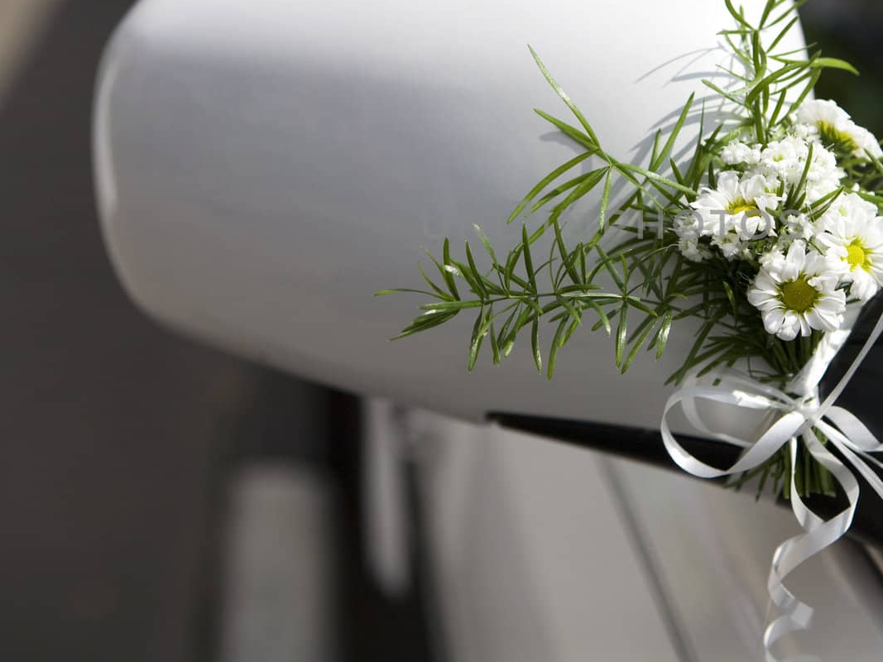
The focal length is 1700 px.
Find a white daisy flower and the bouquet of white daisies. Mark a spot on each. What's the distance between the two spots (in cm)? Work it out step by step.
White daisy flower: at (797, 293), depth ≈ 51.6 cm
Bouquet of white daisies: at (719, 229), depth ≈ 51.5 cm
Gap across the image ≈ 3.1 cm
Depth gap = 51.6 − 51.5 = 0.1 cm
Distance = √(gap across the image² + depth gap²) = √(3.1² + 0.1²) = 3.1 cm
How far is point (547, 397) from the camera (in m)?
0.568
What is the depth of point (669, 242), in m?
0.529
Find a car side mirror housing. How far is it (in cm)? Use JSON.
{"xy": [406, 114], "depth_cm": 52.7}
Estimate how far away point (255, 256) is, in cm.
55.6
